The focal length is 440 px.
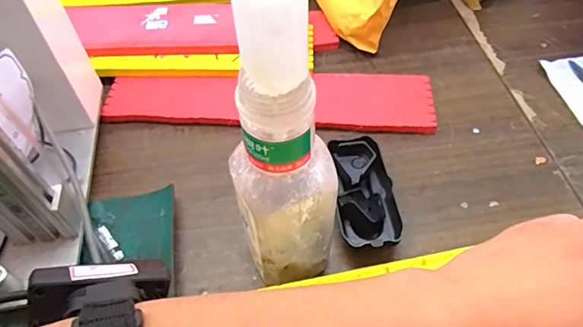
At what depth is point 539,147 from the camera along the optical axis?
431mm

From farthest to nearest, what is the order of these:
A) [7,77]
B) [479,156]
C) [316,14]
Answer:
[316,14], [479,156], [7,77]

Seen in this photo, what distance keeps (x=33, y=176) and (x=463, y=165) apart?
37.1 cm

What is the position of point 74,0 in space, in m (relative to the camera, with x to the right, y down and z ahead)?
(-0.283, -0.213, 0.571)

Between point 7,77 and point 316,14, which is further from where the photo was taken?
point 316,14

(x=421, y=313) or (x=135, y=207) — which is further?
(x=135, y=207)

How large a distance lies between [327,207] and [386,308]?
79 millimetres

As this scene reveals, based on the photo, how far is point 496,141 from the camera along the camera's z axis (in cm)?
43.8

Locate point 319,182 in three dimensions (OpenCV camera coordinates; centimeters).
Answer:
(1.7, 1.2, 26.0)

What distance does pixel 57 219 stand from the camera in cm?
34.4

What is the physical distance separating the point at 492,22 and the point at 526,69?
0.281 ft

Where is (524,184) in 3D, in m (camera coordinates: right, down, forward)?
(0.218, 0.020, 0.409)

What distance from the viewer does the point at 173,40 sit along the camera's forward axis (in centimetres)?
49.8

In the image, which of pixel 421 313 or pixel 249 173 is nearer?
pixel 421 313

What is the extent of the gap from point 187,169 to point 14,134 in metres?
0.146

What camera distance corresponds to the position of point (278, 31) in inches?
6.99

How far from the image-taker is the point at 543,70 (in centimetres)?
49.5

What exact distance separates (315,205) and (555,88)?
0.361m

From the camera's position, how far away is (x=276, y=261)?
30.6cm

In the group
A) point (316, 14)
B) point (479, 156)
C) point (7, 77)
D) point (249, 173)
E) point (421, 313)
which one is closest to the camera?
point (421, 313)

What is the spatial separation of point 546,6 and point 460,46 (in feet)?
0.465

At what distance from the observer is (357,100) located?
0.463m

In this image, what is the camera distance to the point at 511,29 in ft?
1.764
